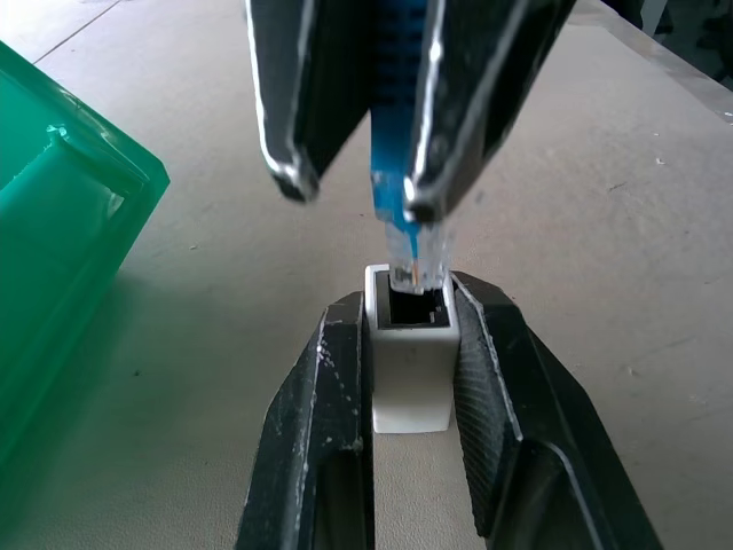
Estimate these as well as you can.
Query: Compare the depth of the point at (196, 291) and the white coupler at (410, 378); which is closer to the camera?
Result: the white coupler at (410, 378)
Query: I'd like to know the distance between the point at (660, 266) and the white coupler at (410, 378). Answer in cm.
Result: ~10.1 cm
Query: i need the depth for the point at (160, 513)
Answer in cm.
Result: ~9.6 cm
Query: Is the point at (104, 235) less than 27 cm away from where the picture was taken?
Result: yes
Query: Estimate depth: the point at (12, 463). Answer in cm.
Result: ~10.6 cm
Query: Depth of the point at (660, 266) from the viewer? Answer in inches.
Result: ~5.6 in
